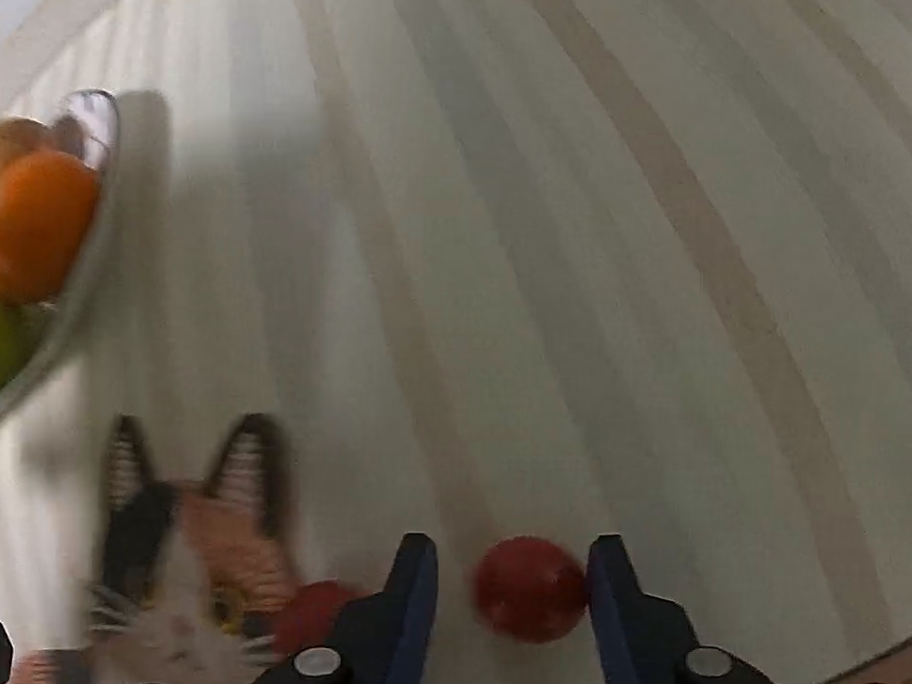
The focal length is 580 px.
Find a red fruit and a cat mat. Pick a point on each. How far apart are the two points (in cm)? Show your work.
Red fruit: at (532, 590), depth ≈ 11.6 cm
Cat mat: at (195, 574), depth ≈ 16.3 cm
Offset in the image plane ≈ 10.8 cm
Depth offset = 16.3 − 11.6 = 4.7 cm
Straight-line distance = √(offset in the image plane² + depth offset²) = √(10.8² + 4.7²) = 11.8 cm
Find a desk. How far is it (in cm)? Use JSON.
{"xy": [701, 188], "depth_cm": 14.4}
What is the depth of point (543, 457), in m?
0.143
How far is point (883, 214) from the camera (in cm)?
13.1
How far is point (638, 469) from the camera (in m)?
0.137
